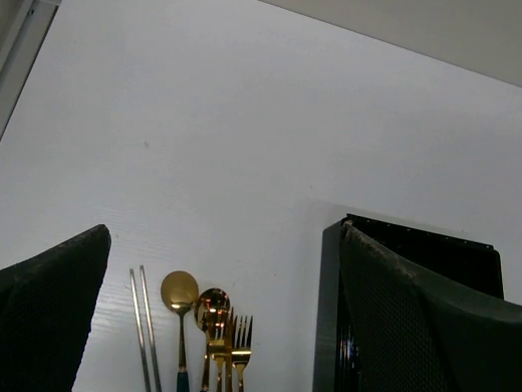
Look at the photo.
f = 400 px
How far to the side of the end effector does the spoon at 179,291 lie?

Left by 5.8 cm

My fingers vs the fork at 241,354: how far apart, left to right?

Right by 0.9 cm

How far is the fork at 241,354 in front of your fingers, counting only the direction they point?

About 4.7 cm

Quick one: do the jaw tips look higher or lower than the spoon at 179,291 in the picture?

Higher

